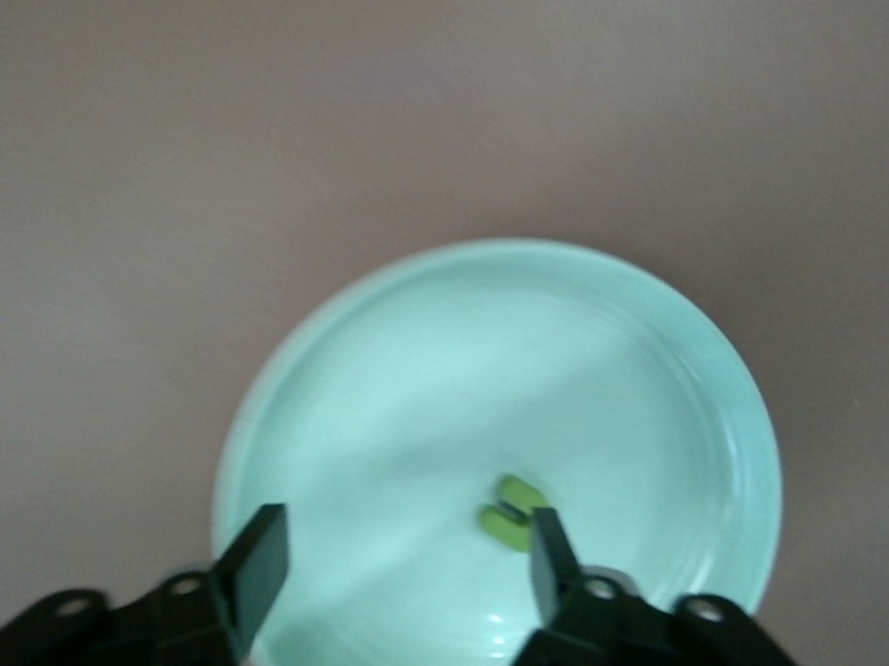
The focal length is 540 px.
Question: For this image, determine the depth of the pale green plate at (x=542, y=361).
Answer: approximately 0.202 meters

Question: Tell me the horizontal and vertical moves to align the end effector with the pale green plate.
Answer: right by 0.047 meters, up by 0.045 meters

